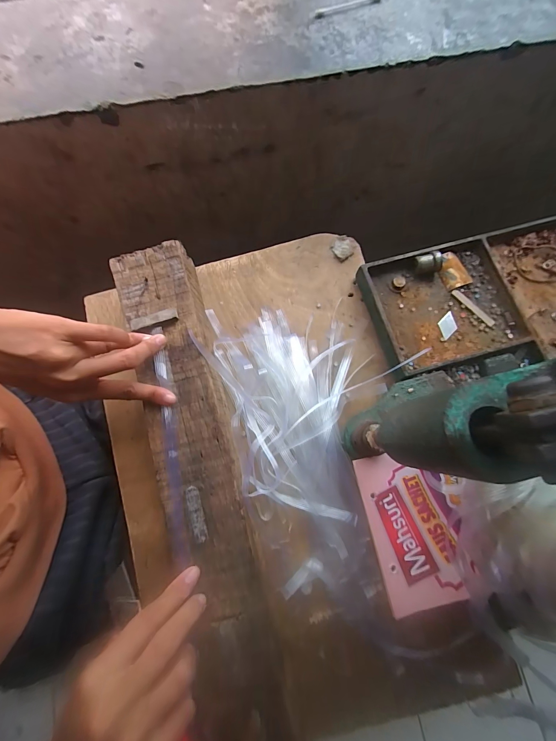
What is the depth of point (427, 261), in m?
0.315
